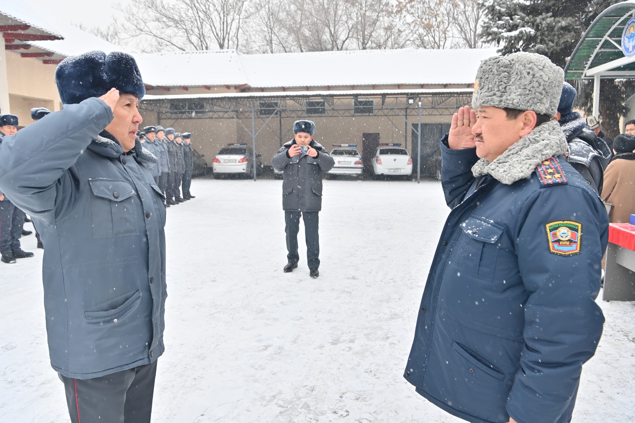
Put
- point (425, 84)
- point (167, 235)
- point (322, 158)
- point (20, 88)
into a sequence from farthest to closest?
point (425, 84) > point (20, 88) > point (167, 235) > point (322, 158)

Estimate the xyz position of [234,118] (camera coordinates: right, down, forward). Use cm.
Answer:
(-438, -492, 2232)

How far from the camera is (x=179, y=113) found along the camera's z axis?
2327cm

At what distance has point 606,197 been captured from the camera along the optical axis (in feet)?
17.1

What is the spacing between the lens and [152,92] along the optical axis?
22914 mm

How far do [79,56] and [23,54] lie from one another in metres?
14.9

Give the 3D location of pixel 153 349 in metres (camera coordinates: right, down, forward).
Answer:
(-0.69, 0.58, 1.78)

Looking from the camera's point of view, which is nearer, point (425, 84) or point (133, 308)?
point (133, 308)

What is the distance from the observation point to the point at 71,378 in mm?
1607

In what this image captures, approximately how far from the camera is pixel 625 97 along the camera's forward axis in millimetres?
14120

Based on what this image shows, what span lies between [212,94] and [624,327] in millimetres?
18143

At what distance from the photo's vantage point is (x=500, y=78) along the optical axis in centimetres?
148

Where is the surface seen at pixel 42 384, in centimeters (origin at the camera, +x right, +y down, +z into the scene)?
(-191, 120, 293)

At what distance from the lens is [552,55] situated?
1362 centimetres

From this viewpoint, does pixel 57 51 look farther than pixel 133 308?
Yes

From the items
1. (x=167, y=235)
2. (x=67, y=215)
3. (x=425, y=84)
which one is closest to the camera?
(x=67, y=215)

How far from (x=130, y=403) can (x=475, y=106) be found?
1.92 metres

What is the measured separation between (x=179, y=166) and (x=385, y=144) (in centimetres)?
1016

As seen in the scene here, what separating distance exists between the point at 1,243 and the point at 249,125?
18608mm

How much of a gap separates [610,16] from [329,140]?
623 inches

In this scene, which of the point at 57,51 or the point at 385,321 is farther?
the point at 57,51

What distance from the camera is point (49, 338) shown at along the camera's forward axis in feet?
5.35

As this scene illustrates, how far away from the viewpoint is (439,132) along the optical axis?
72.5ft
